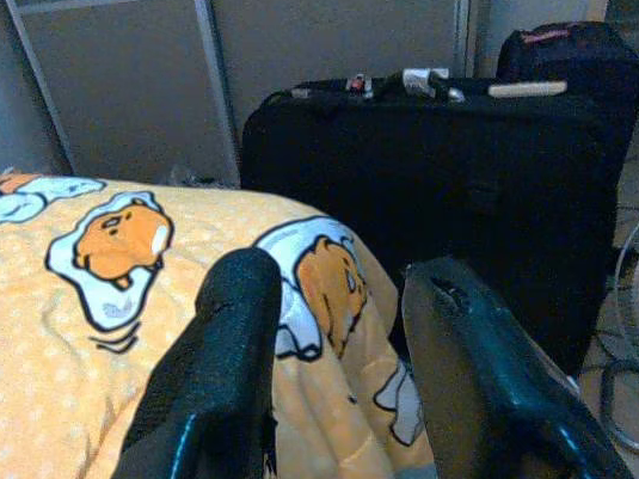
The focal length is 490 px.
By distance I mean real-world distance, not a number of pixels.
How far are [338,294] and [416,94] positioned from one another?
51.6cm

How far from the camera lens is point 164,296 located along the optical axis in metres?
0.438

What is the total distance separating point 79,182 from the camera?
0.686 meters

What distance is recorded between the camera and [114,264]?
18.95 inches

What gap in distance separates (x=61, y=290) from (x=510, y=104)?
71.9 cm

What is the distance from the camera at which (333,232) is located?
59.1 cm

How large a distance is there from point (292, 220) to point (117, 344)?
0.775 feet

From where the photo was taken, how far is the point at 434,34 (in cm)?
104.5

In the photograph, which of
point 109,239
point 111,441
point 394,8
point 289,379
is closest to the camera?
point 111,441

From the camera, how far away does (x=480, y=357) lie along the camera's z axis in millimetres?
67

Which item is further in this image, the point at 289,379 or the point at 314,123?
the point at 314,123

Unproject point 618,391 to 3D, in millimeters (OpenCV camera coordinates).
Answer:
(570, 290, 941)

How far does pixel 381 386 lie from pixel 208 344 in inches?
22.73

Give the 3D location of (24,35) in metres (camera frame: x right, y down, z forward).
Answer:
(-0.838, -0.581, 1.348)

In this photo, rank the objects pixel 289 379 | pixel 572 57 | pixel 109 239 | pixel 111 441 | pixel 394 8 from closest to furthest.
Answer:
pixel 111 441 < pixel 289 379 < pixel 109 239 < pixel 572 57 < pixel 394 8

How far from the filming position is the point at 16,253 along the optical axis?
0.519m

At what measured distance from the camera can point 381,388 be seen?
61.5 cm

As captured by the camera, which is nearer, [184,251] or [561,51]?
[184,251]

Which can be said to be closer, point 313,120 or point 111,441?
point 111,441

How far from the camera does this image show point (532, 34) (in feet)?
3.610

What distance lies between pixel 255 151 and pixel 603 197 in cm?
63.9

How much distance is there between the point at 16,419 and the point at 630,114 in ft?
3.306

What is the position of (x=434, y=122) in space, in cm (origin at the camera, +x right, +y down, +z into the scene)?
(19.5, -19.9, 83.5)
